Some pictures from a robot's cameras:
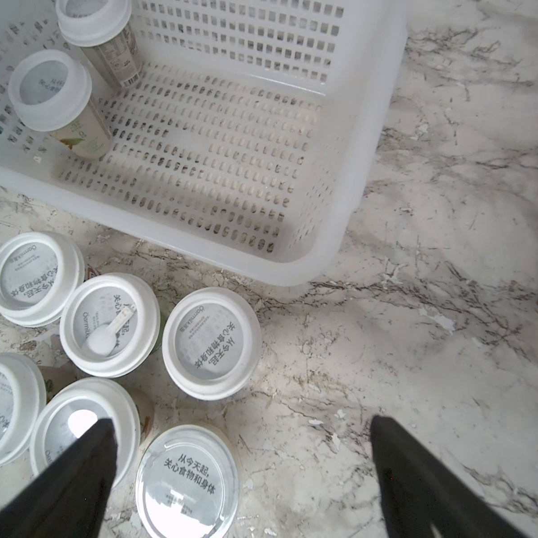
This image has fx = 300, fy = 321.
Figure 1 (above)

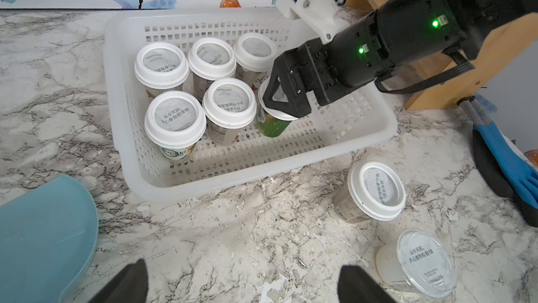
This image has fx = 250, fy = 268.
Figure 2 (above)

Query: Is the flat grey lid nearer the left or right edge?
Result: Right.
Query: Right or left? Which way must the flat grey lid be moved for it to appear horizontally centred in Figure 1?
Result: Right.
